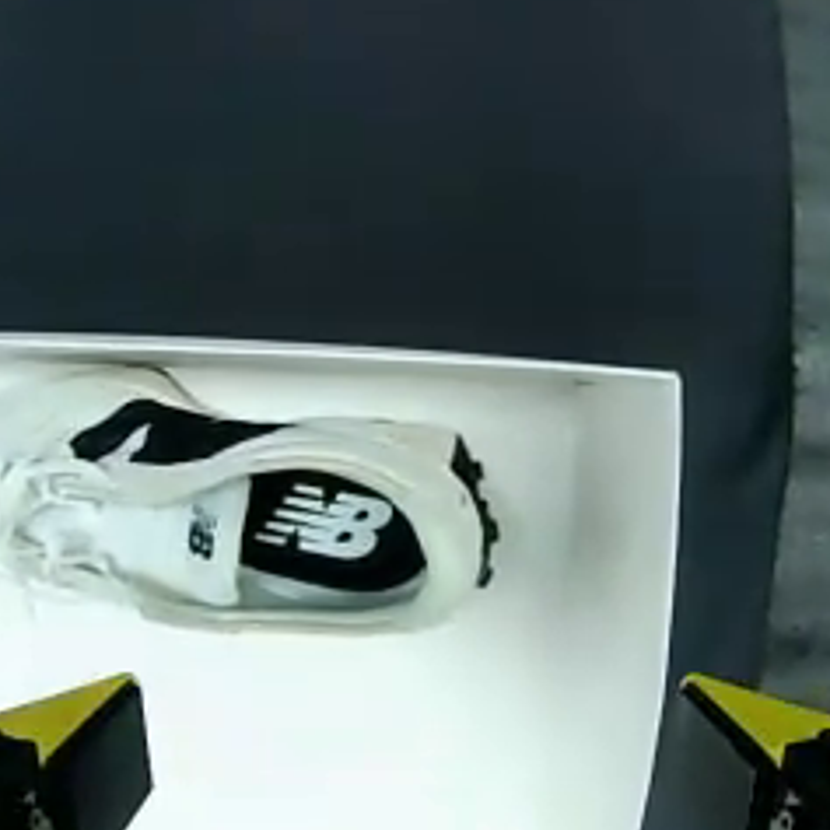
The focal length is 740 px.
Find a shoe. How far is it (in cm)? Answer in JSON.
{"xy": [89, 481], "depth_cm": 28.7}
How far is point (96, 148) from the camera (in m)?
0.367
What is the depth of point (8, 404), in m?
0.326
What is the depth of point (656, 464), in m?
0.235
